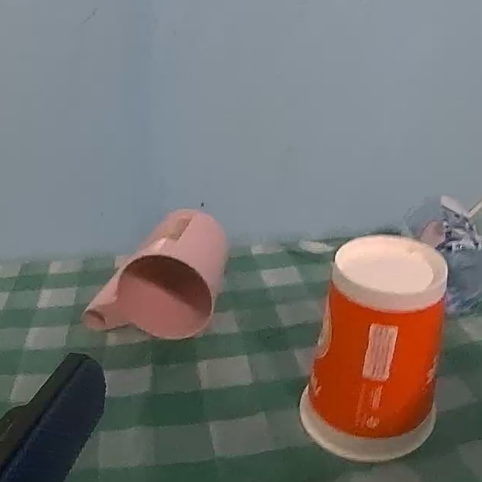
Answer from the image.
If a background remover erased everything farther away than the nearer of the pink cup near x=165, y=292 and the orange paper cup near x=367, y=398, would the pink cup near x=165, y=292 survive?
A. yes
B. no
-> B
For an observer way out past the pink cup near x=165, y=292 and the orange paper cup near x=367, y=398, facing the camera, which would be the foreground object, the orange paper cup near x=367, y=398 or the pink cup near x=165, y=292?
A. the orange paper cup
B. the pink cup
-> B
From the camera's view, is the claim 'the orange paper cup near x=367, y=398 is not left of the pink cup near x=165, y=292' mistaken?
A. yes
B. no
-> B
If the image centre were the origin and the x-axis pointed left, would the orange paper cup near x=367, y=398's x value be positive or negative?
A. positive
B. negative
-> B
